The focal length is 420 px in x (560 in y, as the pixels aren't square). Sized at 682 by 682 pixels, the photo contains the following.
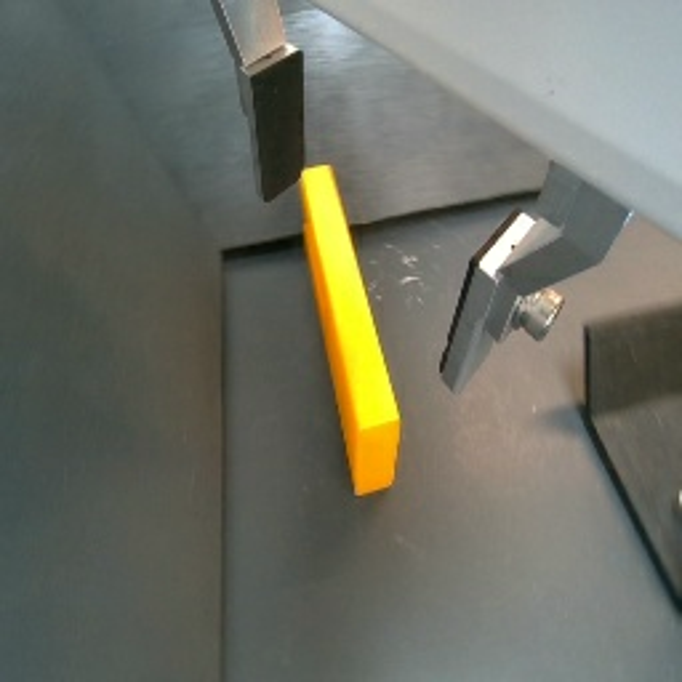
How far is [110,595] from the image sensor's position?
0.157 meters

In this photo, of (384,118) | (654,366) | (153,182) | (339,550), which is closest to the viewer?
(339,550)

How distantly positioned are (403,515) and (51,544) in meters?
0.154

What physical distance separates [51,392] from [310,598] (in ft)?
0.436

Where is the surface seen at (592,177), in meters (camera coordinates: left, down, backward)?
(-0.039, -0.019, -0.062)

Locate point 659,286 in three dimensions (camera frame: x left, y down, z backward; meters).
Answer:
(-0.226, -0.030, -0.286)

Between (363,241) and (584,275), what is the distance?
15.9 centimetres

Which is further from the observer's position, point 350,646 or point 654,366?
point 654,366

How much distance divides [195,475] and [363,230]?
7.32 inches

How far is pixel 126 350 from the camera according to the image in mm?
207

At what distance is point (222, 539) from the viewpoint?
213mm

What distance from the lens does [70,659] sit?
0.460ft

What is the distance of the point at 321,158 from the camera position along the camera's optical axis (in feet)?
0.996

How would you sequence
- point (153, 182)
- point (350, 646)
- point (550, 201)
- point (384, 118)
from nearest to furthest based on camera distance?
point (550, 201)
point (350, 646)
point (153, 182)
point (384, 118)

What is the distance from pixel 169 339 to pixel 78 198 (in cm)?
7.3

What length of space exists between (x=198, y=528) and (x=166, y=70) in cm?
23.5

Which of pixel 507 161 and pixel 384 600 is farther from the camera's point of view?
pixel 507 161

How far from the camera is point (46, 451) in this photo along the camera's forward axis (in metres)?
0.160

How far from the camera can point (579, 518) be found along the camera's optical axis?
21.3 centimetres

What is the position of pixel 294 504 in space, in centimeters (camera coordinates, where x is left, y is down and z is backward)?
(2.0, 6.4, -22.1)

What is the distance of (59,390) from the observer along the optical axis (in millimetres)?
173

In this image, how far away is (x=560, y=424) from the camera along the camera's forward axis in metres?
0.239

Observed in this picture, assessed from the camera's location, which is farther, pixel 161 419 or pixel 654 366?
pixel 654 366
